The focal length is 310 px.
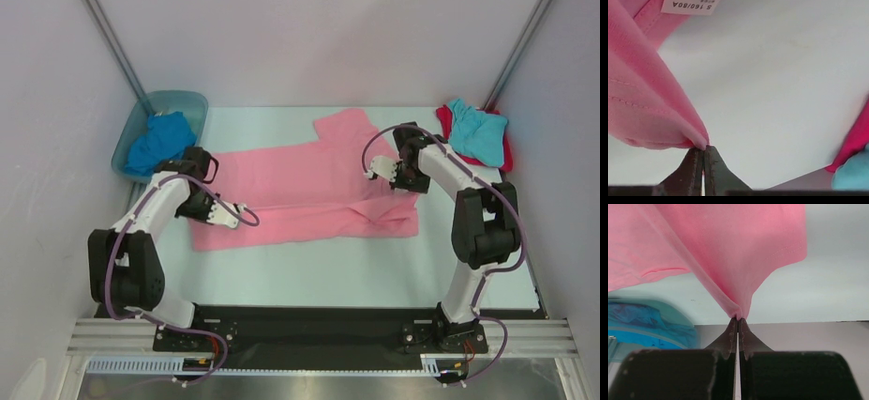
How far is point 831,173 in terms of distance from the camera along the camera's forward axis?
1.463 feet

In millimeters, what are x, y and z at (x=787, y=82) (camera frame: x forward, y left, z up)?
(243, -37, 12)

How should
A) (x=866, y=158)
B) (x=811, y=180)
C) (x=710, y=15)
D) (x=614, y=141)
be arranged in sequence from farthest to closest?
(x=811, y=180) > (x=866, y=158) > (x=614, y=141) > (x=710, y=15)

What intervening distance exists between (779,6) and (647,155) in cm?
16.3

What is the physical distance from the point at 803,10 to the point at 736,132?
123 mm

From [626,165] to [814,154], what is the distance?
211 millimetres

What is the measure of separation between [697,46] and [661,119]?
0.219ft

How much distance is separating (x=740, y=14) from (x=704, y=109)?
0.08m

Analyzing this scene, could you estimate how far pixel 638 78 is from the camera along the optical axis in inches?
4.89

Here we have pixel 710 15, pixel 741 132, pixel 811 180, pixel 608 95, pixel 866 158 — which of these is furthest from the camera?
pixel 811 180

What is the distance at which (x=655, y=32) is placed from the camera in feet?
0.52

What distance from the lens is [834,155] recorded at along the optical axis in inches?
15.21

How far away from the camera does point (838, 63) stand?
24.5 centimetres

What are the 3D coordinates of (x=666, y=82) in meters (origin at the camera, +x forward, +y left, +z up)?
(0.132, 0.032, 0.007)

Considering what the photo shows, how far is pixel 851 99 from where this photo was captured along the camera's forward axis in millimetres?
294

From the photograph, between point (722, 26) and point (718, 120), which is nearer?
point (722, 26)

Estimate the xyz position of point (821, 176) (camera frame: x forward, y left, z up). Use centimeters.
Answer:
(44.2, -11.5, -10.9)

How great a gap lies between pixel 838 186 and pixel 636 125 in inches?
11.56

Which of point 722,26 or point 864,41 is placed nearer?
point 722,26

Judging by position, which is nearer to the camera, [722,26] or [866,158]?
[722,26]

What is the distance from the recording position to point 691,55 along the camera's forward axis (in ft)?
0.62

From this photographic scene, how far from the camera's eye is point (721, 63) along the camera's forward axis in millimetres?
202

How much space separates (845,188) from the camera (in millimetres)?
358
